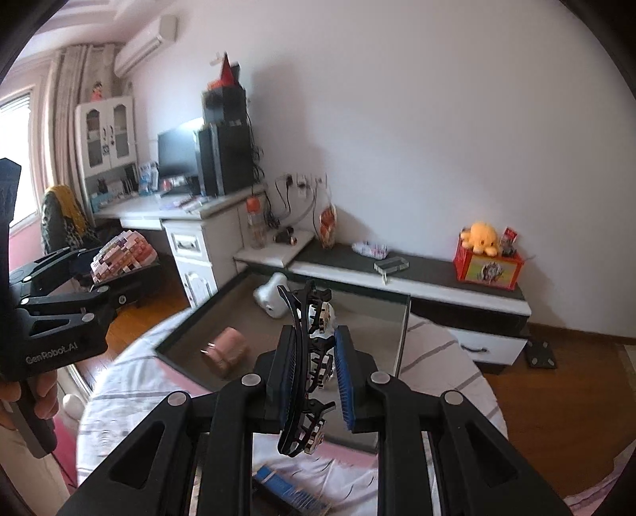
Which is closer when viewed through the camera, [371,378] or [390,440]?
[390,440]

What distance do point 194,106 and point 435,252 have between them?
175.3 centimetres

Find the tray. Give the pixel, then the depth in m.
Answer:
[402, 337], 0.276 m

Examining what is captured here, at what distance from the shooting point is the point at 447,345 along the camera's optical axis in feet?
0.984

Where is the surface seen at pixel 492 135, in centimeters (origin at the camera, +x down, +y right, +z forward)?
(-63.1, 83.3, 77.5)

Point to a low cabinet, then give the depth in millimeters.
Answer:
[437, 278], 1006 millimeters

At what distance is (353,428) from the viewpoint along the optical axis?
62 mm

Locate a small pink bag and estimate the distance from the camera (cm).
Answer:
(225, 351), 26.4 cm

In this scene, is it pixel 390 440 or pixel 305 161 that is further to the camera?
pixel 305 161

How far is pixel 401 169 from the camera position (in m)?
1.038

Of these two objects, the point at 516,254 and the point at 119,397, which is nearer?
the point at 119,397

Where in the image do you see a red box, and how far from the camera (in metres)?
(489,268), 0.887 metres

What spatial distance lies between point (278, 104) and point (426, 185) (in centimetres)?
86.7

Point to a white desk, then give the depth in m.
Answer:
[191, 214], 0.926 m

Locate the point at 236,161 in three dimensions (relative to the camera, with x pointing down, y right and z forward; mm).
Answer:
(-552, -383, 1100)

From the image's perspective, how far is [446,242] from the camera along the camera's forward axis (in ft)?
3.653

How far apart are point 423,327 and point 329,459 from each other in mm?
235

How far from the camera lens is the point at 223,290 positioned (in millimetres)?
362

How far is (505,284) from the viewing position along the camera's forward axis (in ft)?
2.892

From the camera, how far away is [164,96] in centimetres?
125.4

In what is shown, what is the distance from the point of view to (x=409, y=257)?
117.7cm

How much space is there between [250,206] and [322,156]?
0.439 m
